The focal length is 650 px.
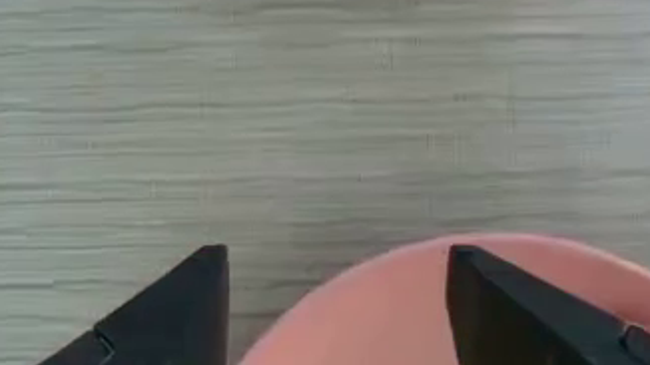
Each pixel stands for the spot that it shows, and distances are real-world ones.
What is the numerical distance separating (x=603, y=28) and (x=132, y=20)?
0.17 metres

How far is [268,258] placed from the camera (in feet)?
0.75

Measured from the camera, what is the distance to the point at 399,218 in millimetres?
231

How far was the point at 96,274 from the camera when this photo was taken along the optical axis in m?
0.23

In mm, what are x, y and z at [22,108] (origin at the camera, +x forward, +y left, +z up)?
(225, 108, 26)

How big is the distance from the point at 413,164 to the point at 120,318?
0.17 m

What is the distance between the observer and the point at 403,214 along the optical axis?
23.1 cm

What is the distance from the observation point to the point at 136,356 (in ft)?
0.22

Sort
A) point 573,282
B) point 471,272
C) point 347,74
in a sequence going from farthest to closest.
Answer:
point 347,74, point 573,282, point 471,272

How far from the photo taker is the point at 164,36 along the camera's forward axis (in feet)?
0.74

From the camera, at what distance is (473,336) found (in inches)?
3.78

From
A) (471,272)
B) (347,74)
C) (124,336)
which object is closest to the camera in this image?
(124,336)

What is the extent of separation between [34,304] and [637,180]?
0.22 metres

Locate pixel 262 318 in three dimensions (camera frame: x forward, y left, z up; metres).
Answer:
(0.229, 0.022, -0.048)

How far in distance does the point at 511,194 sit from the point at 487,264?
141 mm

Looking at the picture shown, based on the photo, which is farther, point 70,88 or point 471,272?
point 70,88

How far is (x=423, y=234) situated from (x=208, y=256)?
5.56 inches

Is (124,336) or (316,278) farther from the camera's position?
(316,278)

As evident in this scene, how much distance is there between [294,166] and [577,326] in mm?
159

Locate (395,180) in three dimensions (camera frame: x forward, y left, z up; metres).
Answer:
(0.230, -0.025, 0.001)

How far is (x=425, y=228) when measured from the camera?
0.759 ft

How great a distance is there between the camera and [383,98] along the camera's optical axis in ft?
0.76
